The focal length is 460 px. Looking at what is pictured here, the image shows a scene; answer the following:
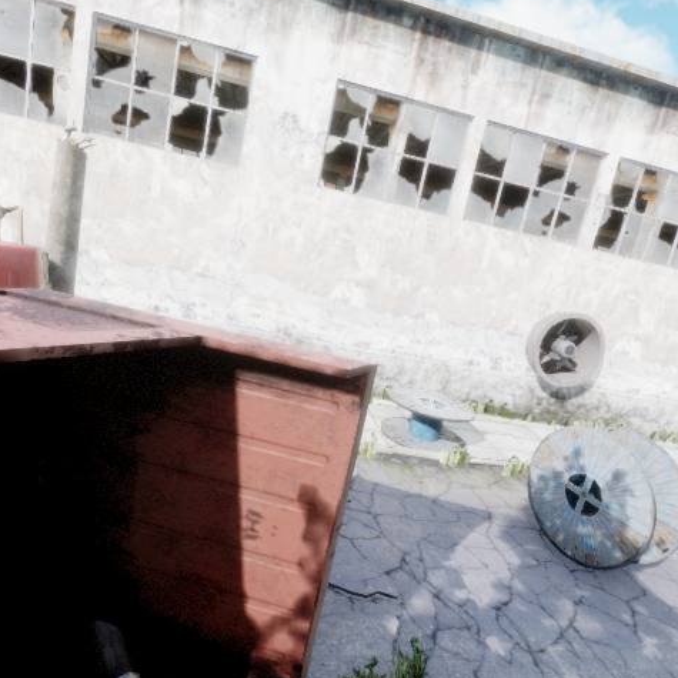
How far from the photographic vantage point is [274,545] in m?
3.73

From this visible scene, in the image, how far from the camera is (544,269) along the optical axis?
13.3 m

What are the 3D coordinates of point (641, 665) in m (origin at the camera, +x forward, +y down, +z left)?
(5.28, 3.79, -3.50)

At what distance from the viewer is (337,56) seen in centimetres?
1132

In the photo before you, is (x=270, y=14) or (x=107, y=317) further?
(x=270, y=14)

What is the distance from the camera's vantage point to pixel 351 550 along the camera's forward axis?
6.23 m

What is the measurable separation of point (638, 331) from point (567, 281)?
3035 mm

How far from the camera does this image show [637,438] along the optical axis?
23.7 ft

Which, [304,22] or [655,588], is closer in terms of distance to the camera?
[655,588]

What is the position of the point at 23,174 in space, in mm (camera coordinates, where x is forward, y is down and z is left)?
(10867, -3907, 7537)

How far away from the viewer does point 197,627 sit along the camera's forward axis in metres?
3.95

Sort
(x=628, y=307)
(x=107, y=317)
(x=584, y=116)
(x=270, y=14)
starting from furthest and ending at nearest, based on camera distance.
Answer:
(x=628, y=307) → (x=584, y=116) → (x=270, y=14) → (x=107, y=317)

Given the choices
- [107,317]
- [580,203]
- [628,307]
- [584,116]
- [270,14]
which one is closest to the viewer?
[107,317]

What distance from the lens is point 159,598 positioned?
13.0 feet

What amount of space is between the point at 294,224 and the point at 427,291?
4.14 metres

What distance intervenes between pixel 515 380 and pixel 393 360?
13.0 feet

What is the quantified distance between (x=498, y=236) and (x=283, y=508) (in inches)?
445

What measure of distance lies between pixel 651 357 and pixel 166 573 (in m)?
15.6

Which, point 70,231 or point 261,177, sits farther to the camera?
point 261,177

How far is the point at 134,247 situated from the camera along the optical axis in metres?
11.6

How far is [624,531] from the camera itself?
254 inches

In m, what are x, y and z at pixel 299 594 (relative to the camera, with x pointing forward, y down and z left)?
(3.78, 2.13, 0.34)

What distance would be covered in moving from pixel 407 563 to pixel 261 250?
848cm
